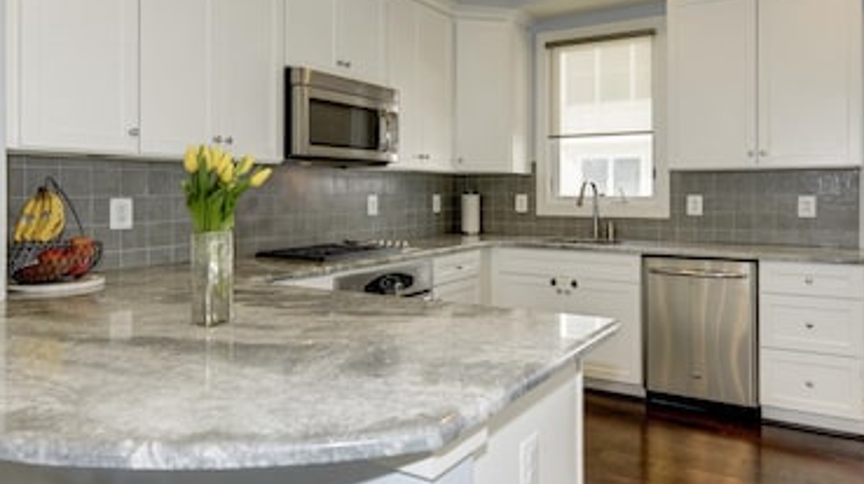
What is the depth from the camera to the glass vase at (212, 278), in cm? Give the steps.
Edges: (211, 230), (213, 326)
Physical size parallel to the image plane ≈ 20.6 cm
Size in pixels = √((213 − 211)² + (326 − 230)²) = 96 px
Focal length ≈ 630 px
Depth = focal length × physical size / size in pixels = 630 × 20.6 / 96 = 135.2 cm
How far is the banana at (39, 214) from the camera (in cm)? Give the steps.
Edges: (40, 186), (40, 243)
Physical size parallel to the image plane ≈ 18.2 cm
Size in pixels = 243 − 186 = 57 px
Depth = focal length × physical size / size in pixels = 630 × 18.2 / 57 = 201.2 cm
